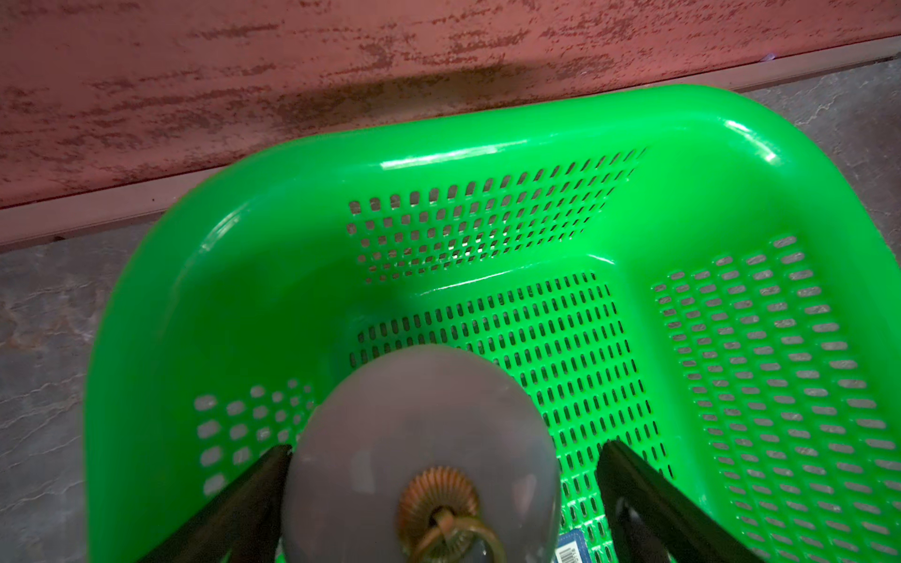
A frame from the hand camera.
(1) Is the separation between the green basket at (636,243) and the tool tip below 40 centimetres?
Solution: Yes
